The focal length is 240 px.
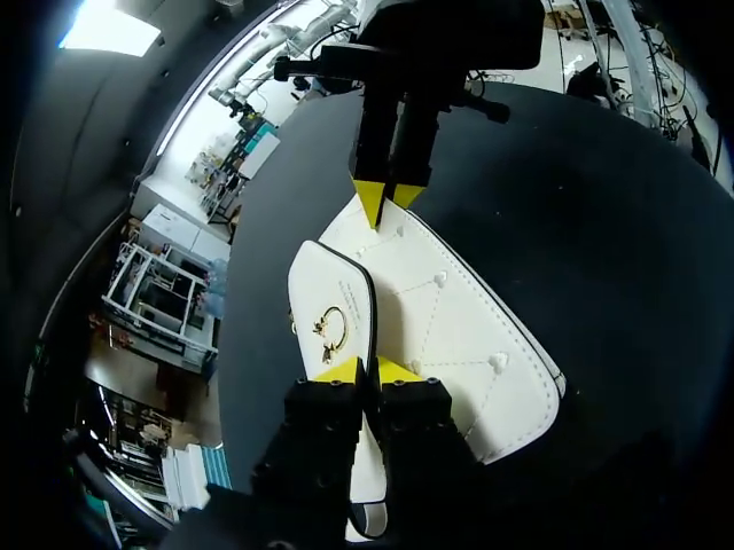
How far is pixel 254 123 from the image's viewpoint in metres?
3.717

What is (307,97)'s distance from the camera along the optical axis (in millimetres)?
3753

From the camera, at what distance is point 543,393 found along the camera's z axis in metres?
0.062

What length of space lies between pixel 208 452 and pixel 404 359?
5.533 feet

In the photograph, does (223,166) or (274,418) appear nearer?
(274,418)

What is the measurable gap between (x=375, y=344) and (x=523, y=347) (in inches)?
2.56

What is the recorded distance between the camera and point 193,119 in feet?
11.235

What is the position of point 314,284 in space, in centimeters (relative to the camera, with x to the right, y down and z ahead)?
(-3.6, 0.9, 16.6)

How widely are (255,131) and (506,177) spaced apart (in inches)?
199.44

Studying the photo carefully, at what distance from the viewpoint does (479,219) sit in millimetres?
169

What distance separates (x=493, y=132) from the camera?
193 millimetres

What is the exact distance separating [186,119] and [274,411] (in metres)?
6.003

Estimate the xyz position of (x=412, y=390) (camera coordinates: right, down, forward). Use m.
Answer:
(0.016, 0.041, 0.077)

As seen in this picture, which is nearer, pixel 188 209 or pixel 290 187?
pixel 290 187

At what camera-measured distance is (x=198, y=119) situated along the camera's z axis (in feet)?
11.416

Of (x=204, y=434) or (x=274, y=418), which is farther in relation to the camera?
(x=204, y=434)

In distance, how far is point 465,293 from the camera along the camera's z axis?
0.099 metres

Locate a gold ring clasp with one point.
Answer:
(330,325)
